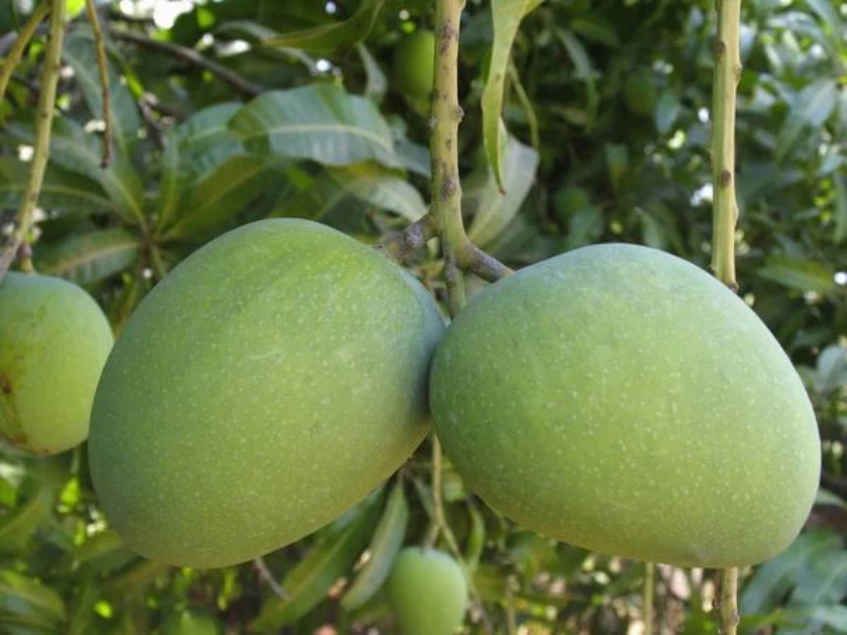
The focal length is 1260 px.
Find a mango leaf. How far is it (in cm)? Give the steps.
Pixel: (316, 126)
Edge pixels: (235, 116), (391, 137)
Apparent size = √((391 - 235)² + (137 - 116)²) = 157 px
Physical size ≈ 7.8 cm
Depth = focal length · physical size / apparent size = 1260 · 7.8 / 157 = 62.6 cm
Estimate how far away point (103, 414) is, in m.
0.421
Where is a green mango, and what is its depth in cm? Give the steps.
Pixel: (628, 411)
Edge pixels: (448, 335), (815, 490)
Apparent size = √((815 - 448)² + (490 - 335)²) = 398 px
Physical size ≈ 12.7 cm
Depth = focal length · physical size / apparent size = 1260 · 12.7 / 398 = 40.2 cm
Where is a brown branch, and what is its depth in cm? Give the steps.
Pixel: (192, 59)
Edge pixels: (113, 30), (263, 91)
Apparent size = √((263 - 113)² + (91 - 30)²) = 162 px
Physical size ≈ 9.4 cm
Depth = focal length · physical size / apparent size = 1260 · 9.4 / 162 = 73.1 cm
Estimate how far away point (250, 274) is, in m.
0.422
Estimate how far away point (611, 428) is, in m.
0.394
